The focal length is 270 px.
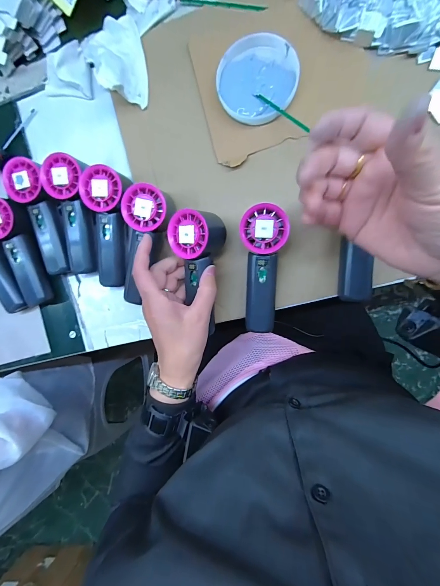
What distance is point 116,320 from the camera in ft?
1.346

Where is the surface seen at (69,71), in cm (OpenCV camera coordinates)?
(-21.1, -31.0, 38.1)

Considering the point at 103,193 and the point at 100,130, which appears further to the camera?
the point at 100,130

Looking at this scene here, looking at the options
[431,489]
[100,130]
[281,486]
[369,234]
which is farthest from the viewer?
[100,130]

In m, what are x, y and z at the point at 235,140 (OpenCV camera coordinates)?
(0.020, -0.204, 0.363)

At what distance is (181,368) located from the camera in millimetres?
306

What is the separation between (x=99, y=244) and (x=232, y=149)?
0.729 ft

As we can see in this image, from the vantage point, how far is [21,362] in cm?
44.6

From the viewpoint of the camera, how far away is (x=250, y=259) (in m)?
0.340

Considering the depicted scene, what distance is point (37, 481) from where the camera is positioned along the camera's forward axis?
1.779 feet

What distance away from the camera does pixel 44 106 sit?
409mm

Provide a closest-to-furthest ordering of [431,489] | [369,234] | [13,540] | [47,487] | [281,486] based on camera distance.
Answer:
1. [431,489]
2. [281,486]
3. [369,234]
4. [47,487]
5. [13,540]

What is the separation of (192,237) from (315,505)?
10.39 inches

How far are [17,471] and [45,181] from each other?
0.524m

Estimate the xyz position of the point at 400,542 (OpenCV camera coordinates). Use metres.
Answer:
(0.096, 0.132, 0.144)

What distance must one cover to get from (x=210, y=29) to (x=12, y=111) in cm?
31.7

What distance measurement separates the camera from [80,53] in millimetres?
383

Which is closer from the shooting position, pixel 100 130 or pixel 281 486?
pixel 281 486

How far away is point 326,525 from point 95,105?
1.740ft

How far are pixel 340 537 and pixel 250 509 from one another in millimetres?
57

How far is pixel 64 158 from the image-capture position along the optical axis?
350 mm

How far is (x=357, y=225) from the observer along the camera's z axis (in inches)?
8.86

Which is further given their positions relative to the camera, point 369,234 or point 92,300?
point 92,300
